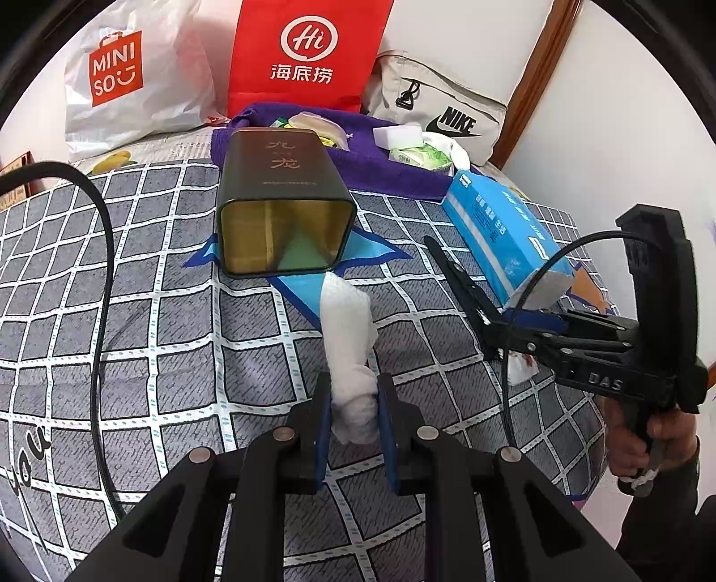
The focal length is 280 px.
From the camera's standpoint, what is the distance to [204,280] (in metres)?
0.153

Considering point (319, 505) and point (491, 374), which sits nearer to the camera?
point (319, 505)

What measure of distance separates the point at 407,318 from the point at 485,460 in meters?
0.120

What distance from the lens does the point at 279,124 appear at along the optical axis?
0.325 metres

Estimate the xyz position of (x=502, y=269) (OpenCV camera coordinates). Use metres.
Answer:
(0.134, -0.037, 0.218)

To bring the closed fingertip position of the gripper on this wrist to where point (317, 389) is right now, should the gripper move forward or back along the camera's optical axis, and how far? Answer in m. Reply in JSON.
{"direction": "back", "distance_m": 0.025}

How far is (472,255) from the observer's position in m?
0.264

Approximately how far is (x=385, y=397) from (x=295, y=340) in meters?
0.070

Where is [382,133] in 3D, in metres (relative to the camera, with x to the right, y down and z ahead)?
(0.041, -0.244, 0.319)

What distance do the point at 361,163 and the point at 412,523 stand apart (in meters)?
0.288

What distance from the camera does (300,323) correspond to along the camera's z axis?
0.526 ft

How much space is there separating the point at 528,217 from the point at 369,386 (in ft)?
0.821

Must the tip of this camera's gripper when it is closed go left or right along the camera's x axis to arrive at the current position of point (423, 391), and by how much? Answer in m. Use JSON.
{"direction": "right", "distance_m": 0.041}

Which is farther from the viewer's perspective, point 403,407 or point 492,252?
point 492,252

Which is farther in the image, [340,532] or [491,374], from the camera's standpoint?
[491,374]

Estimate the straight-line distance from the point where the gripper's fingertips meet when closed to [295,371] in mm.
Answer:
32

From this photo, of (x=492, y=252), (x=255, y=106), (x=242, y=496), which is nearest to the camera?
(x=242, y=496)

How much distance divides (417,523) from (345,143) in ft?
1.215

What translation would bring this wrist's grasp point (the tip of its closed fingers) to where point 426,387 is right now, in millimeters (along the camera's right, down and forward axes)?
(44, 10, 25)

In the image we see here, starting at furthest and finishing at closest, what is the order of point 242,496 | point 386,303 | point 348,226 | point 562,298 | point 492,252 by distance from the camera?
point 562,298 > point 492,252 > point 386,303 > point 348,226 > point 242,496

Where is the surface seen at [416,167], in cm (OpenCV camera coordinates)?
(6.9, -15.6, 26.4)

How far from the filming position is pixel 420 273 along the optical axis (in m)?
0.218

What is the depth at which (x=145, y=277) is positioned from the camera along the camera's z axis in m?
0.143

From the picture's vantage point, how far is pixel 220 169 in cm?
21.9

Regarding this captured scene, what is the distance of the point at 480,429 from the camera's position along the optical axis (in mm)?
149

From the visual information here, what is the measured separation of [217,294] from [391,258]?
5.31 inches

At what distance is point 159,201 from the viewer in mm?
181
